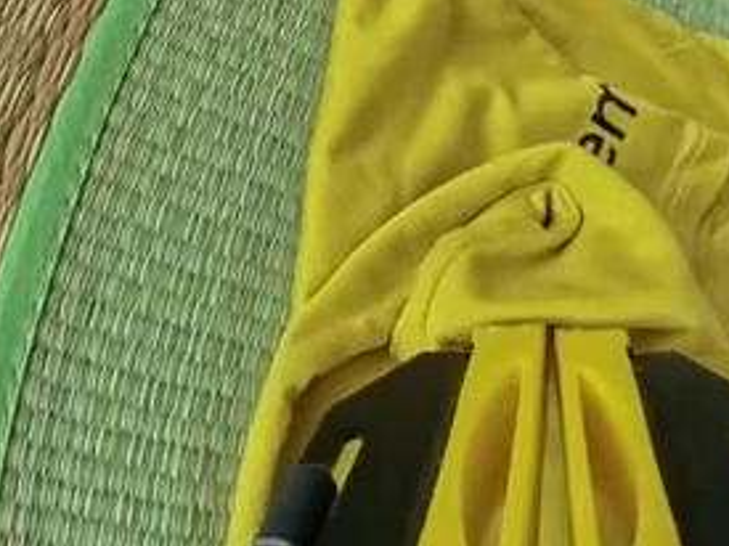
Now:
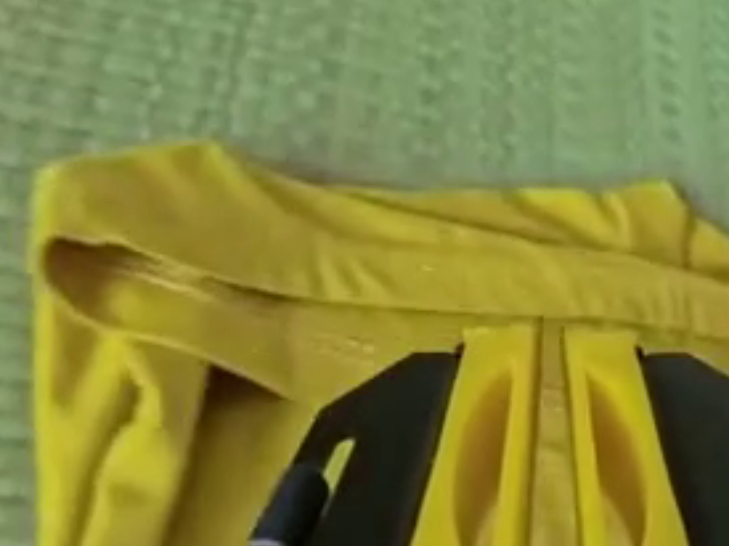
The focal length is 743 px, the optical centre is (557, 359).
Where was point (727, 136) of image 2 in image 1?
out of view
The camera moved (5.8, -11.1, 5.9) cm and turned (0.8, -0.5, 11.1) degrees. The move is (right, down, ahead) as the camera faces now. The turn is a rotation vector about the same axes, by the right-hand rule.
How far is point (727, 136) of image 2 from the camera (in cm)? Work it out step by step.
In image 1: out of view, so can't triangulate
Depth ≈ 46.2 cm
